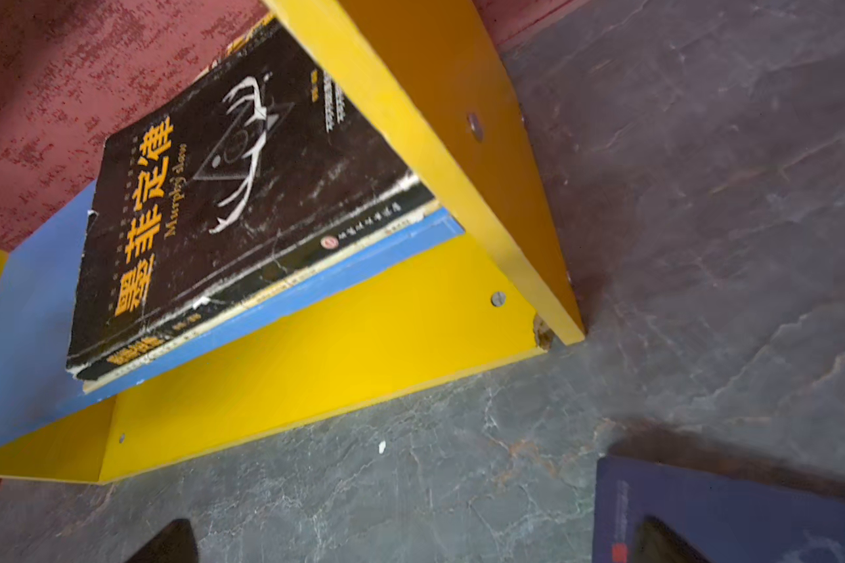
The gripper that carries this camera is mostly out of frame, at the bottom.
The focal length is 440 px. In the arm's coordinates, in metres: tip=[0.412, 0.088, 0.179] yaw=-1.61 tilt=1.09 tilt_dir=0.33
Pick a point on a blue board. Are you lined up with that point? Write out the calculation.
Blue board: at (16, 386)
Spot straight below the gripper: (592, 550)
Error right in the image ≈ -0.337 m
Error up in the image ≈ 0.099 m
Image right, in the arm's axes = (cos(yaw), sin(yaw)) = (cos(-1.61), sin(-1.61)) = (-0.039, -0.999)
Image up, in the arm's axes = (-sin(yaw), cos(yaw)) = (0.999, -0.039)
Move = error right × image right + error up × image up = -0.337 × (-0.039, -0.999) + 0.099 × (0.999, -0.039) = (0.112, 0.333) m
New position = tip + move = (0.412, 0.088) + (0.112, 0.333) = (0.524, 0.421) m
Distance to move = √(0.112² + 0.333²) = 0.351 m
Lined up (within 0.02 m)? 0.351 ≥ 0.02, so no
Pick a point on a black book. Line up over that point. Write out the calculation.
Black book: at (253, 182)
Spot straight below the gripper: (592, 550)
Error right in the image ≈ -0.074 m
Error up in the image ≈ 0.132 m
Image right, in the arm's axes = (cos(yaw), sin(yaw)) = (cos(-1.61), sin(-1.61)) = (-0.039, -0.999)
Image up, in the arm's axes = (-sin(yaw), cos(yaw)) = (0.999, -0.039)
Move = error right × image right + error up × image up = -0.074 × (-0.039, -0.999) + 0.132 × (0.999, -0.039) = (0.135, 0.069) m
New position = tip + move = (0.412, 0.088) + (0.135, 0.069) = (0.547, 0.157) m
Distance to move = √(0.135² + 0.069²) = 0.152 m
Lined up to begin with (within 0.02 m)? 0.152 ≥ 0.02, so no
